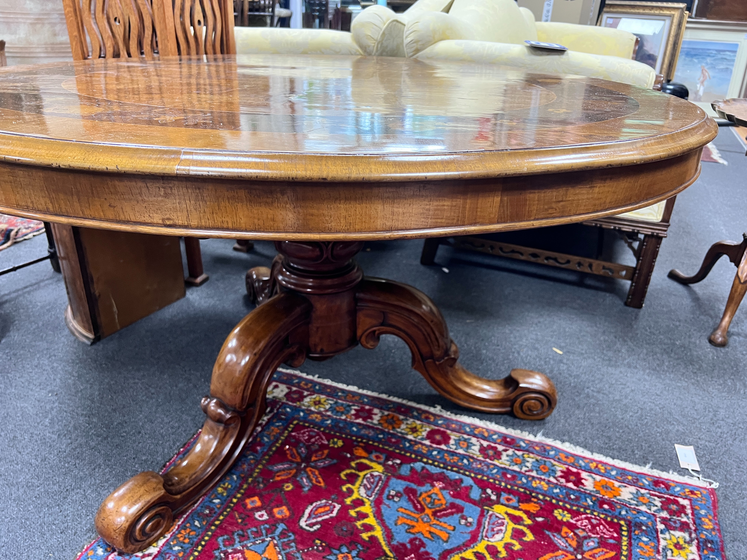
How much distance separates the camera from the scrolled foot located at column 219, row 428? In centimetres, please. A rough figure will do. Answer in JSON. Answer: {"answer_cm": 116}
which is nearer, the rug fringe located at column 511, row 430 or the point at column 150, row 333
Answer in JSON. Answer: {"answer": "rug fringe located at column 511, row 430"}
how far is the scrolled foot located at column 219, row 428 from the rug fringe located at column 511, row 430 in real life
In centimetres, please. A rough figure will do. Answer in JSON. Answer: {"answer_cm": 53}
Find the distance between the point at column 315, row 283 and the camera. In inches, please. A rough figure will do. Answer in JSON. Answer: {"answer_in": 47}
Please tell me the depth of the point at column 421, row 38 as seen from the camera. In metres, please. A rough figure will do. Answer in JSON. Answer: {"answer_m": 1.92}
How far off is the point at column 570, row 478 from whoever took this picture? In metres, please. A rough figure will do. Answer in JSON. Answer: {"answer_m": 1.22}
